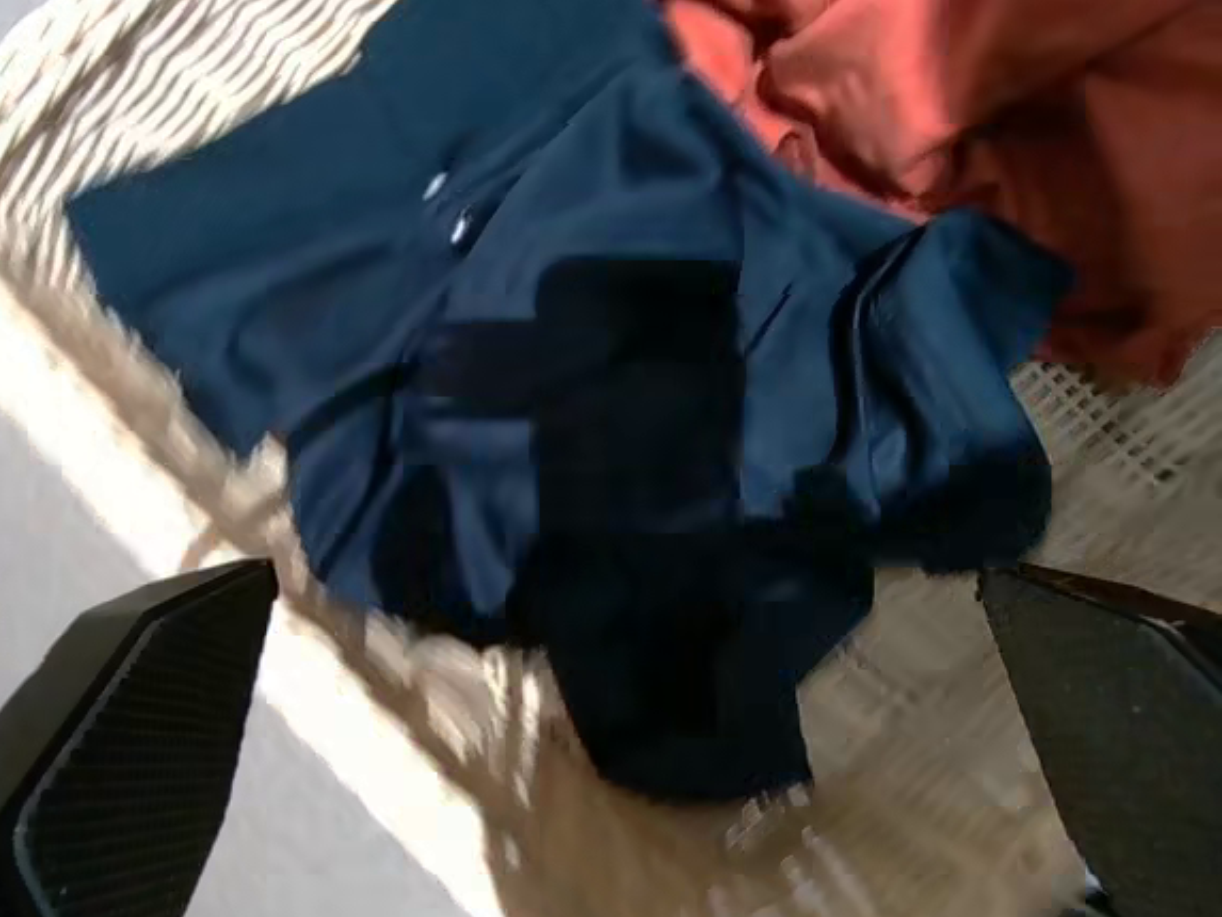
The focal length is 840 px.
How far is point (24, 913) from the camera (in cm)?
6.1
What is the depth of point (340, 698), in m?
0.210
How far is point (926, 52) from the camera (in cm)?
21.1
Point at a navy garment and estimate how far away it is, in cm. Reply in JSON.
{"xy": [561, 391], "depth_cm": 24.4}
